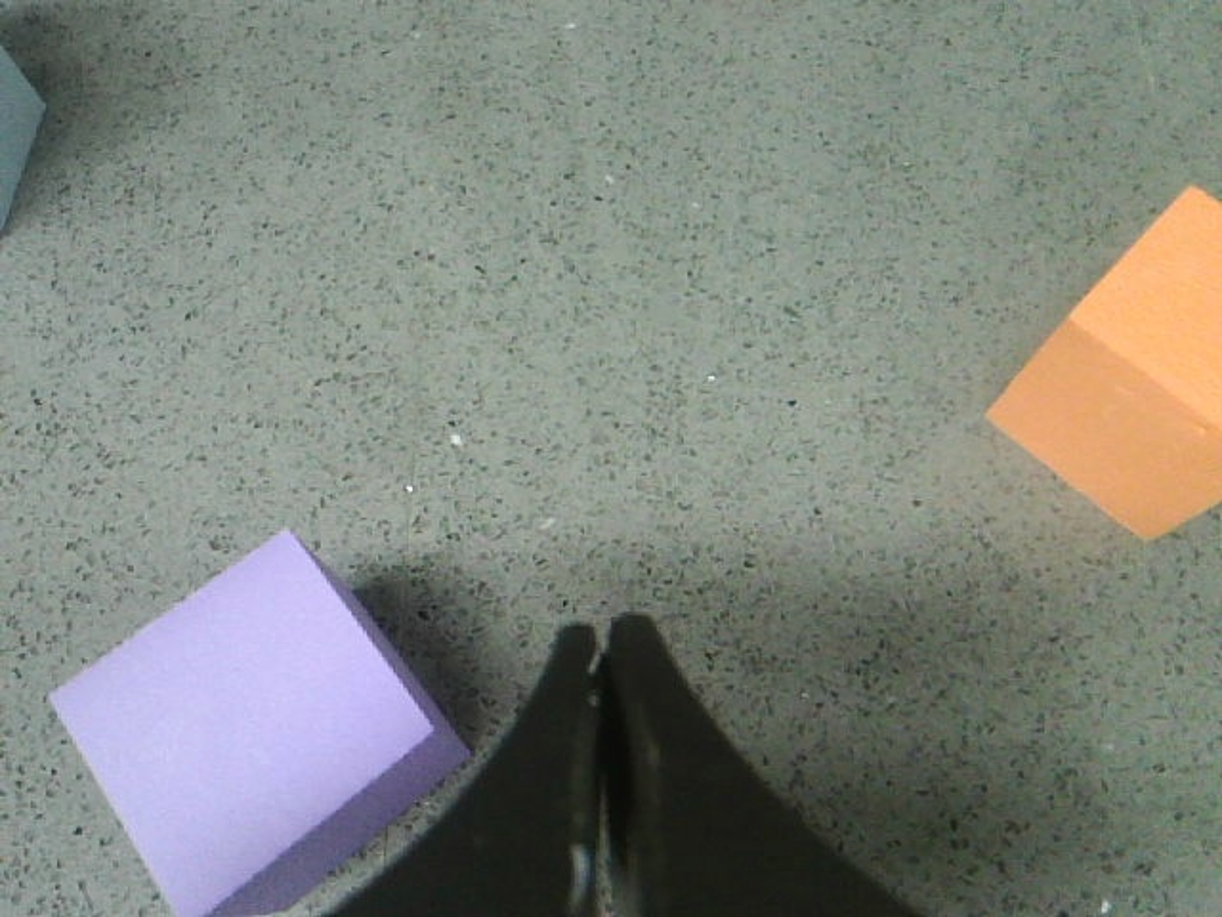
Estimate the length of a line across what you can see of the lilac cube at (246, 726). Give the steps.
Real size ~ 7.7 cm
Endpoints: (167, 613), (342, 861)
Size in pixels = sqrt((342 - 167)**2 + (861 - 613)**2) = 304 px
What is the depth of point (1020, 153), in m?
0.34
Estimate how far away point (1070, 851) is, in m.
0.25
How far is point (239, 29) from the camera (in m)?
0.36
